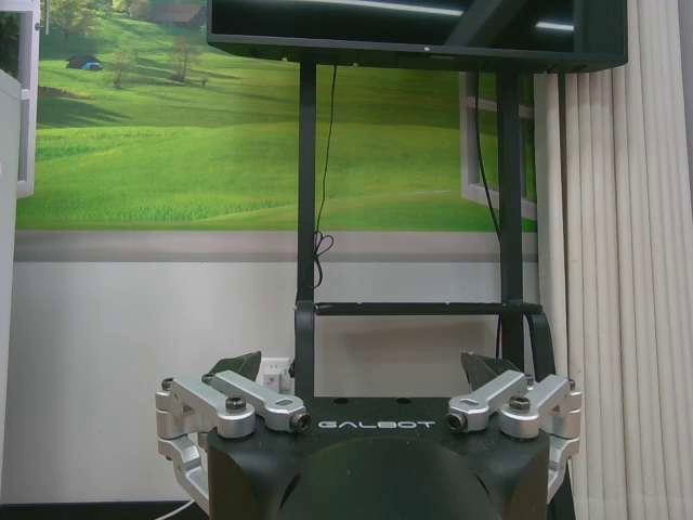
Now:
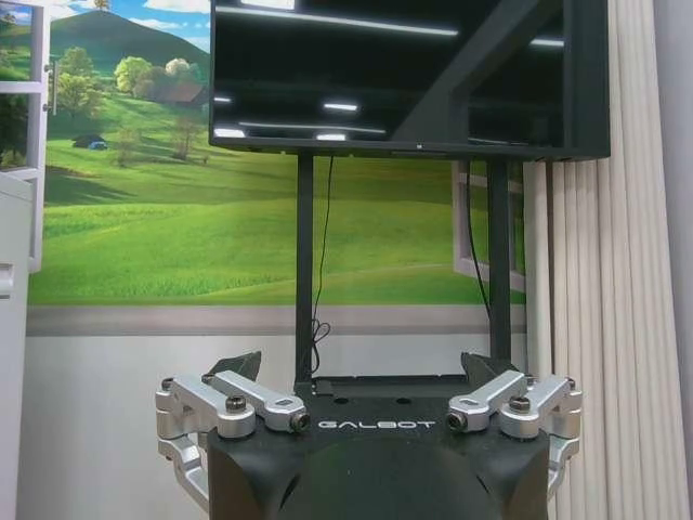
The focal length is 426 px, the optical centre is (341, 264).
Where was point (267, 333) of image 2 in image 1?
[268, 260]
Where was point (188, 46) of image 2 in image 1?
out of view
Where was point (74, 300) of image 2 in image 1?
[67, 225]
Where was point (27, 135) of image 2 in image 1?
[19, 55]
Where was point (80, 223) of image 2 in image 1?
[74, 146]
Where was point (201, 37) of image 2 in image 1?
out of view
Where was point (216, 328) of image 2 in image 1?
[214, 255]
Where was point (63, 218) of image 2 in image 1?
[56, 140]
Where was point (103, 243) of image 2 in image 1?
[98, 166]
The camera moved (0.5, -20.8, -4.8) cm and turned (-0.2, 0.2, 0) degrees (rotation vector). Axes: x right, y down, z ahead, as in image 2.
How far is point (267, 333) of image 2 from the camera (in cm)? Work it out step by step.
Match in image 1: (268, 260)
Lens distortion: small
Corrected for the turn = (268, 260) rotated by (0.2, -0.2, 0) degrees = (266, 259)
Parallax in y = 259 - 333 = -74 px
Pixels from centre = 259 - 264 = -5 px
Depth = (focal length * move down - pixels from centre * move ahead) / parallax = (426 * (-20.8) - (-5) * (-4.8)) / (-74) = (-8860.8 - 24) / (-74) = -8884.8 / (-74) = 120.1 cm
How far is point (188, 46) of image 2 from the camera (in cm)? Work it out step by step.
Match in image 1: out of view, so can't triangulate
Depth by eye: about 121.4 cm
